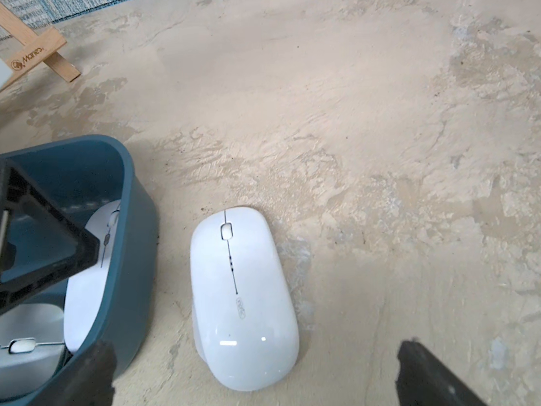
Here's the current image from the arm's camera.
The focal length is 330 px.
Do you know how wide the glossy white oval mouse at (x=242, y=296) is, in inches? 2.3
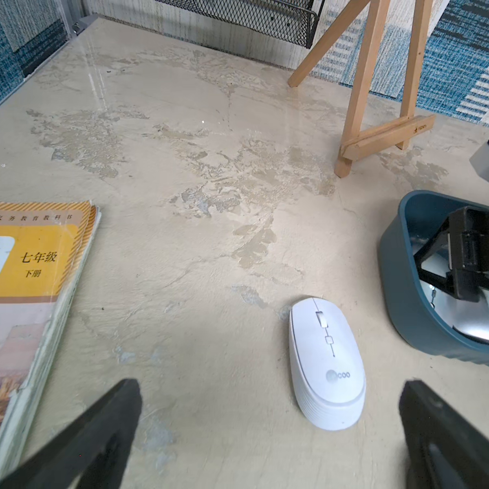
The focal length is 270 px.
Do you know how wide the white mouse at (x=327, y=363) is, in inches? 2.3
